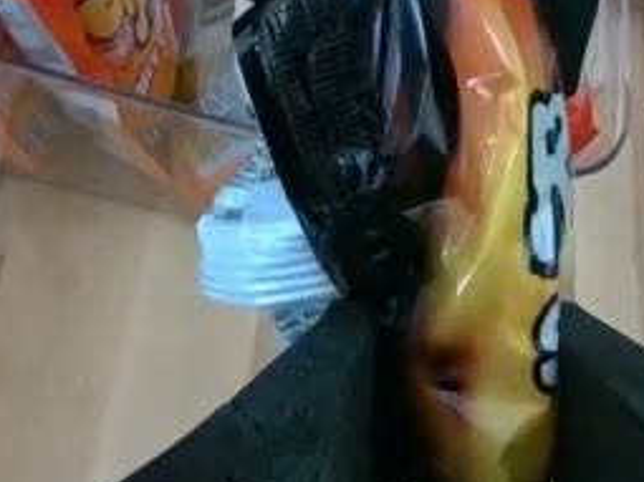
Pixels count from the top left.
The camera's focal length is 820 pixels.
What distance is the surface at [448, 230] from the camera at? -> Roughly 8.7 centimeters from the viewpoint.
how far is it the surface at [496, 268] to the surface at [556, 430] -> approx 2.2 centimeters
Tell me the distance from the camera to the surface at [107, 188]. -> Roughly 29.6 centimeters from the viewpoint.
